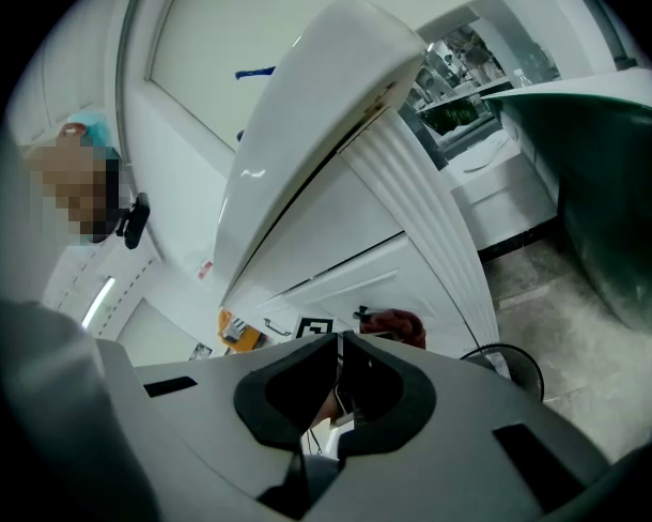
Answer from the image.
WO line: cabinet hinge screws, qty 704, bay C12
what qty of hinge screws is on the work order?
The work order lists 704 hinge screws.
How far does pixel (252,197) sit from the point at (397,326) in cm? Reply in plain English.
Somewhere around 26.0 centimeters.
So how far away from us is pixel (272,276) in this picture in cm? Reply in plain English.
I'd estimate 29.1 centimeters.
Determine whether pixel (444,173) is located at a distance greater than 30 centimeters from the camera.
yes
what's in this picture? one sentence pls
A fisheye view over a gripper's black jaws, showing a white cabinet with a pale top, a dark green rounded object on the right and a person with a pixelated face on the left.
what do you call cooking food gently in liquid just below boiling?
Simmering
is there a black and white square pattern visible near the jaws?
Yes, there's a black and white square marker just above the jaws.
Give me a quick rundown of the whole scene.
The wide-angle camera looks past a grey gripper body with black jaws toward a white panelled cabinet that appears tilted in the frame. A dark red bunched item and a yellow-orange item are near the cabinet, with a round dark-rimmed bin-like container beside it on a grey floor. A large dark green object is on the right, and a person with a pixelated face is on the left.
